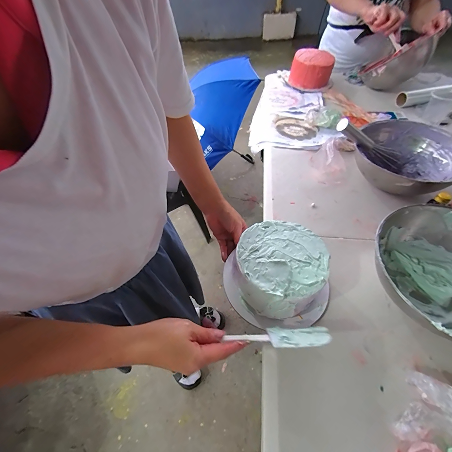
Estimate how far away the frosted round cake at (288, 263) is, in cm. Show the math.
Edge pixels: (282, 221), (282, 319)
Actual size ≈ 16.8 cm
Size in the image = 319 − 221 = 98 px
Focal length ≈ 230 px
Distance from the camera = focal length × actual size / size in the image = 230 × 16.8 / 98 = 39.4 cm
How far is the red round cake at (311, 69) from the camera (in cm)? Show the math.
Edge pixels: (290, 69), (332, 69)
Actual size ≈ 17.2 cm
Size in the image = 332 − 290 = 42 px
Distance from the camera = focal length × actual size / size in the image = 230 × 17.2 / 42 = 94.2 cm
